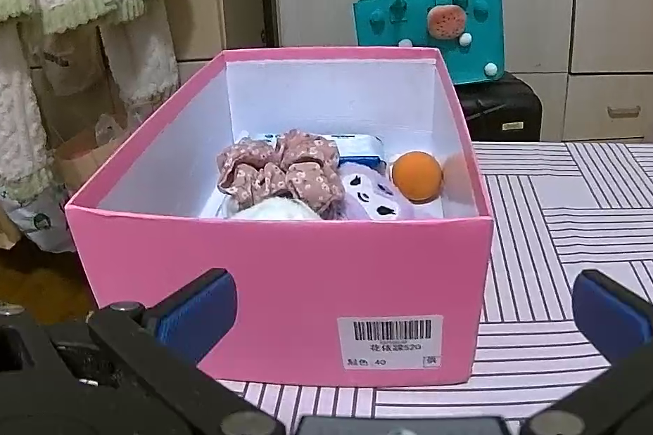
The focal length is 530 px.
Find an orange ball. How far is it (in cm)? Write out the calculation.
Pixel: (419, 176)
Edges: (401, 155), (437, 197)
Span in pixels = sqrt((437 - 401)^2 + (197 - 155)^2) = 55 px
Actual span ≈ 4.6 cm
Depth = focal length * actual span / span in pixels = 530 * 4.6 / 55 = 44.3 cm
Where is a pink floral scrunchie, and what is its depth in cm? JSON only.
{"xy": [280, 168], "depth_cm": 34.7}
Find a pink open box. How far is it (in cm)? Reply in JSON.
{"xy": [280, 273], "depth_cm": 22.7}
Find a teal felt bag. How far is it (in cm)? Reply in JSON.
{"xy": [428, 27], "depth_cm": 100.1}
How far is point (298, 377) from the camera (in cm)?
26.3
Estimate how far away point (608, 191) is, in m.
0.459
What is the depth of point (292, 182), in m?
0.323
